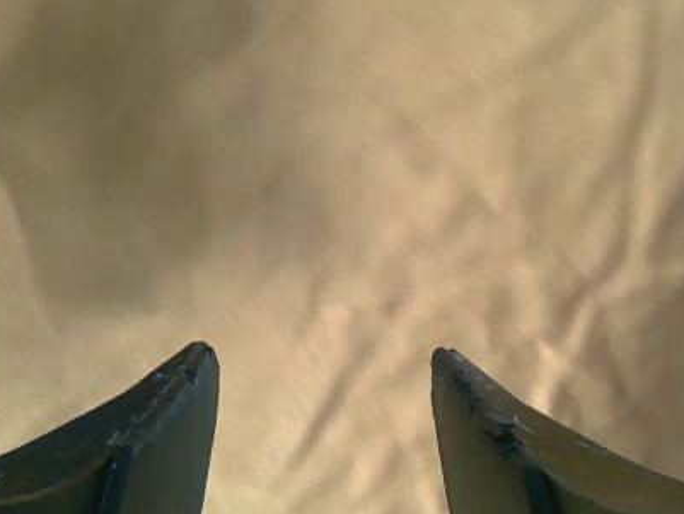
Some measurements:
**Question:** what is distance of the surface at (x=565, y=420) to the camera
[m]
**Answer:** 0.243 metres

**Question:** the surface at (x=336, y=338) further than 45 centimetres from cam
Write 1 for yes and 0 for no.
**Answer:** 0

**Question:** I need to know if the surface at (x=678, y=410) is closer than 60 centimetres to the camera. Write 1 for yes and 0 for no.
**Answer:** 1

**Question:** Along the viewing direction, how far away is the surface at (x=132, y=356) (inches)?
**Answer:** 6.4 inches

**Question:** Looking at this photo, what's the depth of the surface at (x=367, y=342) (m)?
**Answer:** 0.190 metres

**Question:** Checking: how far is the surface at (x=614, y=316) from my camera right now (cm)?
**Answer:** 22.6 centimetres

